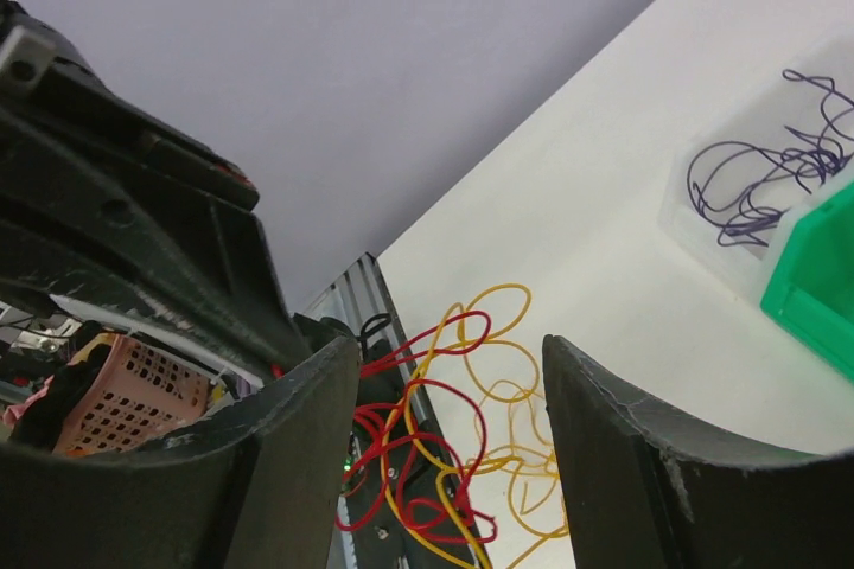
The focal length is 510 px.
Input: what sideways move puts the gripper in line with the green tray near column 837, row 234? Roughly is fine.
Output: Roughly 9 in right.
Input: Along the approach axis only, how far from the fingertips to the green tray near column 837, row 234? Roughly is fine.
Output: Approximately 5 in.
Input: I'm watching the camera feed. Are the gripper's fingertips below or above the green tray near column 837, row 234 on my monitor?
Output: The gripper's fingertips appear below the green tray near column 837, row 234 in the photo.
